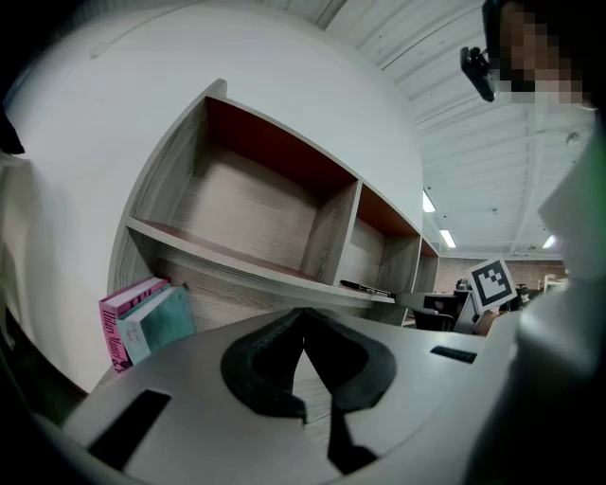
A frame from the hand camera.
Input: I'd like to know how much farther the spot at column 365, row 193 is than the spot at column 233, row 334 from where the camera is. A rough figure will do.
Output: ~22 cm.
Input: camera to the spot at column 423, row 238 distance pls
A rough figure will do.
Output: ~38 cm.
Input: How much farther from the camera is the spot at column 399, row 275 than the spot at column 208, row 151? A rough figure will do.
Output: ~15 cm.
Input: The spot at column 276, row 233 closer than 80 cm to the lens? (yes/no)
Output: Yes.
Input: Please verify whether the lens is less than 10 cm from the spot at column 187, row 281. (yes/no)
Output: No.
